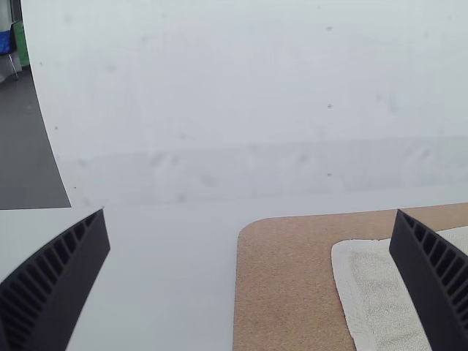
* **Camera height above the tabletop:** 30.1 centimeters
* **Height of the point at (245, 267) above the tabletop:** 0.0 centimeters
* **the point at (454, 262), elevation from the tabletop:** 22.8 centimeters
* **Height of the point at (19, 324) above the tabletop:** 23.7 centimeters
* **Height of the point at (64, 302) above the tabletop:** 22.7 centimeters
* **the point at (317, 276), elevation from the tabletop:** 0.0 centimeters
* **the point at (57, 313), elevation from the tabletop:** 22.8 centimeters
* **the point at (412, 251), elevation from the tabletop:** 21.6 centimeters
